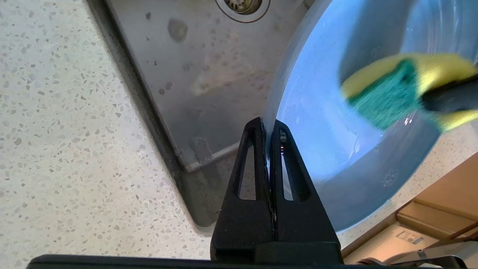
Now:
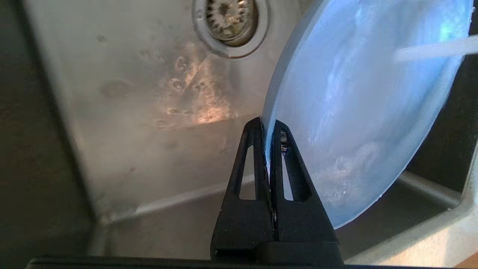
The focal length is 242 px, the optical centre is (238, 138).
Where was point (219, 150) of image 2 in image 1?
[256, 98]
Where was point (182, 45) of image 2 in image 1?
[207, 21]
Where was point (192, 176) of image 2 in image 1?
[241, 123]
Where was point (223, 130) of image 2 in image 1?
[255, 81]
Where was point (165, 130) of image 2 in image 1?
[211, 89]
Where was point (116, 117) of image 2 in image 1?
[174, 84]
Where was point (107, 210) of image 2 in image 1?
[183, 160]
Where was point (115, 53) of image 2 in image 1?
[164, 36]
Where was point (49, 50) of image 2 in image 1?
[125, 40]
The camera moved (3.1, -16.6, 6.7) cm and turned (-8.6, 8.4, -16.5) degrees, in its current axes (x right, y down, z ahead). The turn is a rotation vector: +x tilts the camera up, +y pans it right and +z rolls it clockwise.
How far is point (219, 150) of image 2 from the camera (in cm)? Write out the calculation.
In image 1: (256, 98)
Lens distortion: small
Corrected for the turn = (256, 98) rotated by (8.6, -8.4, 16.5) degrees = (237, 62)
Shift in y = 62 − 150 = -88 px
Pixels from centre = 62 − 138 = -76 px
Depth = (focal length × move down − pixels from centre × move ahead) / shift = (242 × (-16.6) − (-76) × 6.7) / (-88) = (-4017.2 − (-509.2)) / (-88) = -3508 / (-88) = 39.9 cm
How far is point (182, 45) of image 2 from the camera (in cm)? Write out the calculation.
In image 1: (207, 21)
Lens distortion: small
Corrected for the turn = (207, 21) rotated by (8.6, -8.4, 16.5) degrees = (210, -40)
Shift in y = -40 − 45 = -85 px
Pixels from centre = -40 − 138 = -178 px
Depth = (focal length × move down − pixels from centre × move ahead) / shift = (242 × (-16.6) − (-178) × 6.7) / (-85) = (-4017.2 − (-1192.6)) / (-85) = -2824.6 / (-85) = 33.2 cm
